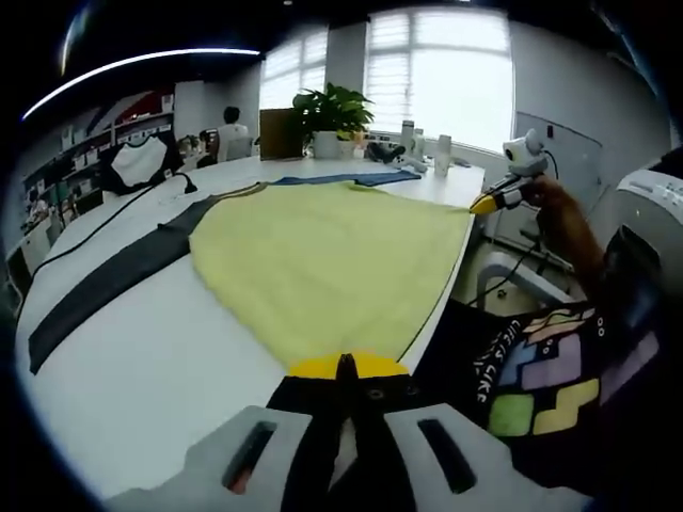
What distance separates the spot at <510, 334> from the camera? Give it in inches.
Approx. 7.9 inches.

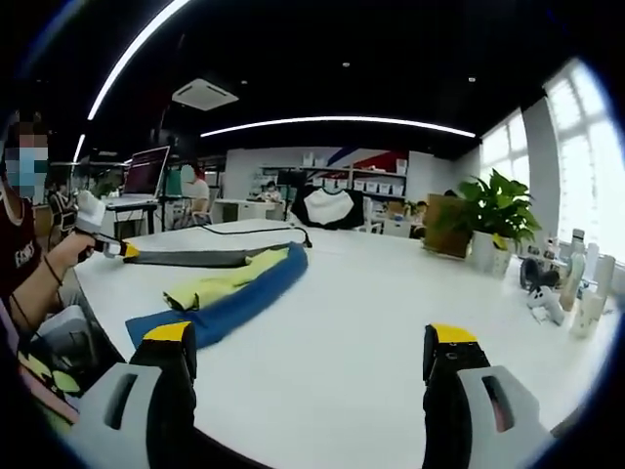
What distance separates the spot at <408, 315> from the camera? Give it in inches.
Approx. 11.0 inches.

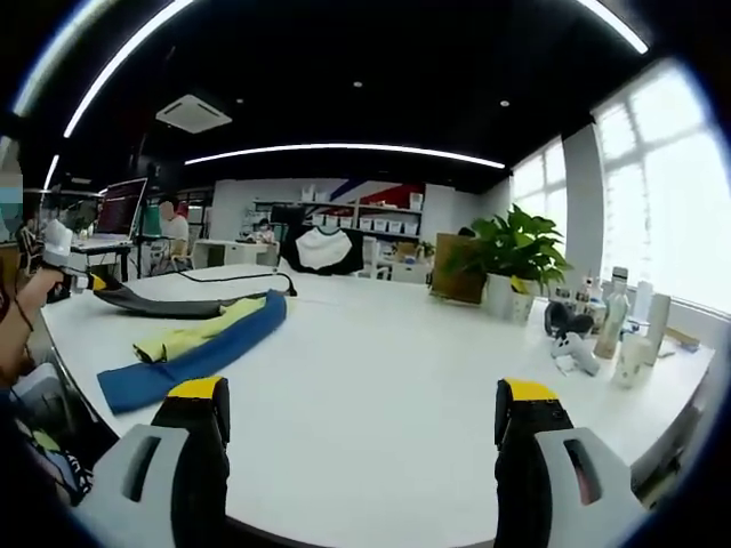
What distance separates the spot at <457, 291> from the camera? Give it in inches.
Approx. 34.6 inches.

